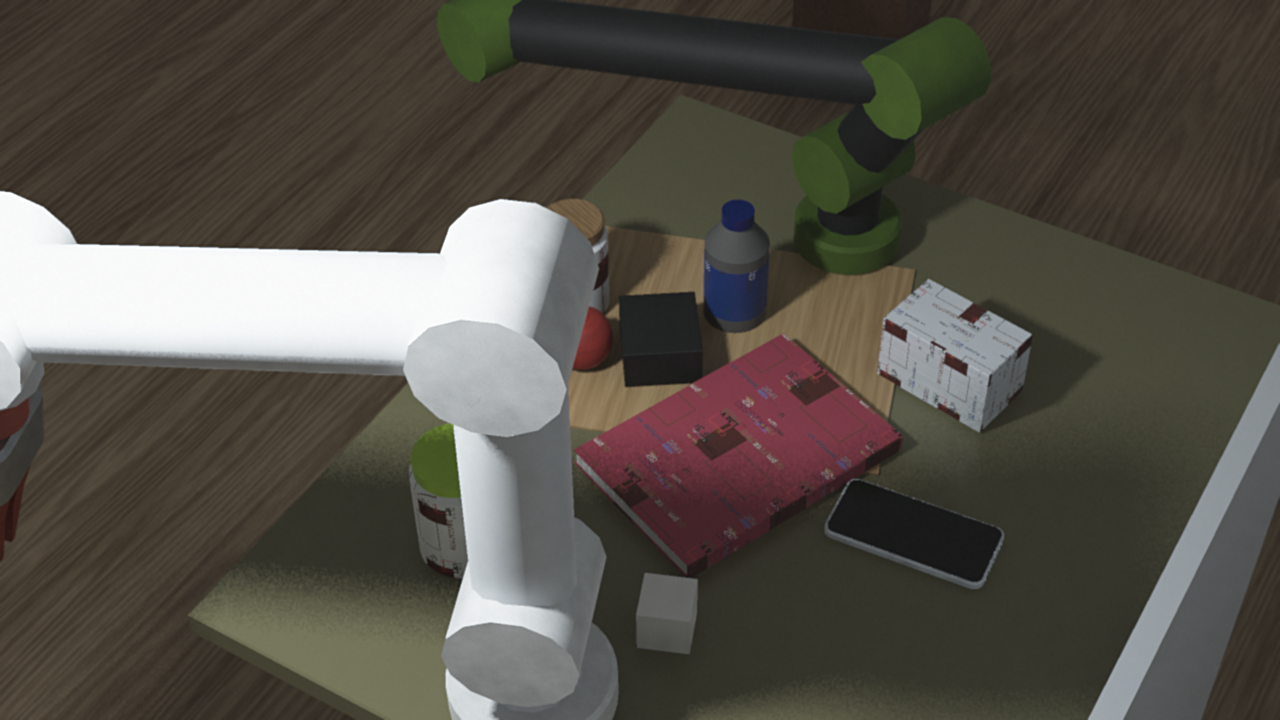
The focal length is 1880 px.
From the viewpoint of this photo, the phone seen at (915, 533) is 1.58 m away.
The cube seen at (666, 613) is at a depth of 1.48 m.
From the viewpoint of this photo, the spot at pixel (801, 398) is 1.68 m away.
